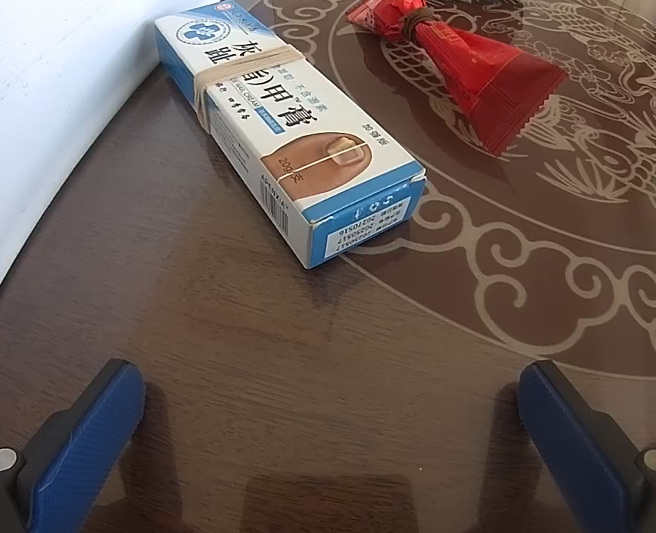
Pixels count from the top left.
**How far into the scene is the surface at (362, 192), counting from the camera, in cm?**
Roughly 11.7 cm.

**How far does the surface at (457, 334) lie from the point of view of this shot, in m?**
Roughly 0.121 m.

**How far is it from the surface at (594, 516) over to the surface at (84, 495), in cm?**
Roughly 9.9 cm.

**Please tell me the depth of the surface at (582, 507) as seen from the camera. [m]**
Roughly 0.067 m.

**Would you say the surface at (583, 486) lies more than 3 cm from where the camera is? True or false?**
True.

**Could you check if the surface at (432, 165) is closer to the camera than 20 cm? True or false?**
True.

